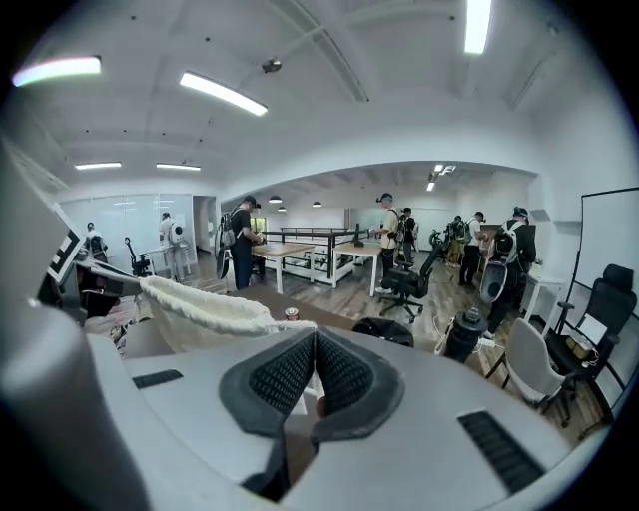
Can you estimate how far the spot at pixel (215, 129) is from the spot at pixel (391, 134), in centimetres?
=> 382.9
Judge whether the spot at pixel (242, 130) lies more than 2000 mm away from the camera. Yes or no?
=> yes
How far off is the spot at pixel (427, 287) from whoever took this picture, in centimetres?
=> 160.4
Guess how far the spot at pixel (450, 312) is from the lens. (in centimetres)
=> 167.5
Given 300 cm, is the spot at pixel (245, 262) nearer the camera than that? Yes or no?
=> yes
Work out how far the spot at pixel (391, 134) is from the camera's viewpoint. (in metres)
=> 1.799
